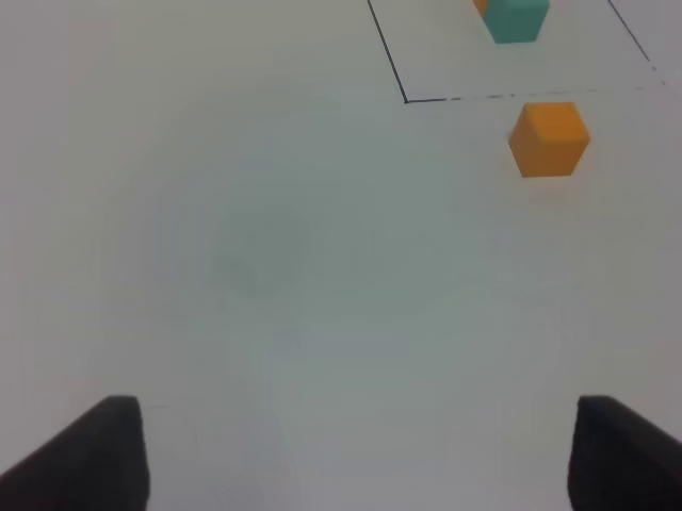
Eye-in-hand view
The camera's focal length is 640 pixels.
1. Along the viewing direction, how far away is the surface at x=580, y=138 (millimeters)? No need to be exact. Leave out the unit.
470
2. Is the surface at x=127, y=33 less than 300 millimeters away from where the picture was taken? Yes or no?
no
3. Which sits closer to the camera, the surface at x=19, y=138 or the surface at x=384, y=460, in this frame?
surface at x=384, y=460
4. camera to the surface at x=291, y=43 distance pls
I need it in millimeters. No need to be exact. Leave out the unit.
563
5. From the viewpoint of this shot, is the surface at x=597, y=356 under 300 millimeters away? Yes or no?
no
